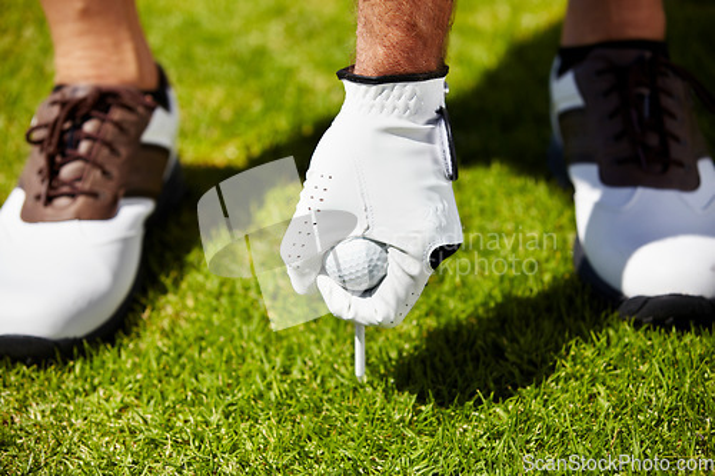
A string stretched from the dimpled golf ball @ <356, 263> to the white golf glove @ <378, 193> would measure 0.049 meters.
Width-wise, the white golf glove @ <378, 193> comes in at 0.105 meters.
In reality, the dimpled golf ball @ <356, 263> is 0.042 meters wide.
